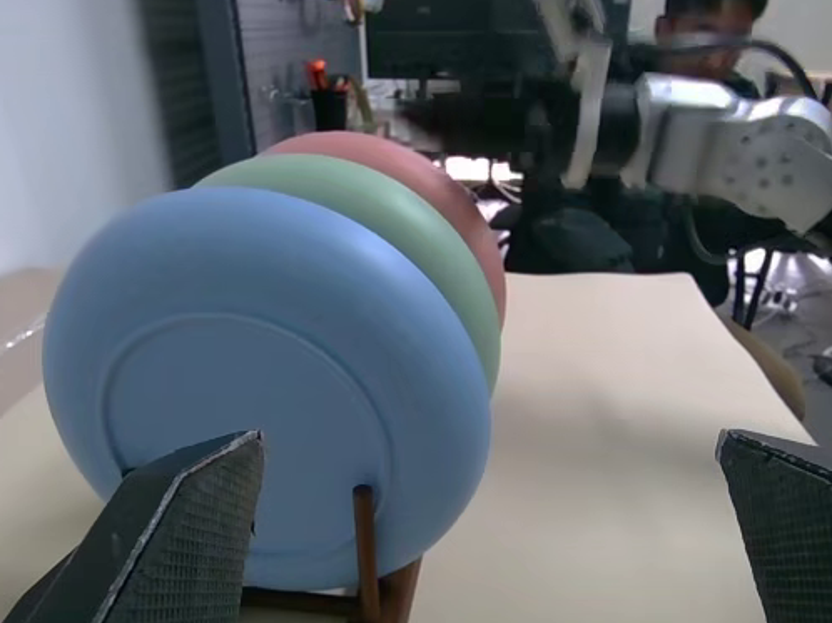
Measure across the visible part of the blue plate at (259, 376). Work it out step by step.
Real span ≈ 17.6 cm
Endpoints: (73, 266), (467, 501)
Apparent span = sqrt((467 - 73)^2 + (501 - 266)^2) = 459 px
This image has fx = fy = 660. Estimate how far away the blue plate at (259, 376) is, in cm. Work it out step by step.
Distance from the camera = focal length * real span / apparent span = 660 * 17.6 / 459 = 25.3 cm
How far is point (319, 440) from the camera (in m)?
0.251
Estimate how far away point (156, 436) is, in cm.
26.2
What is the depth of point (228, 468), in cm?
8.7
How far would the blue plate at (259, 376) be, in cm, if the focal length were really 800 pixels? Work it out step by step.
Distance from the camera = focal length * real span / apparent span = 800 * 17.6 / 459 = 30.7 cm
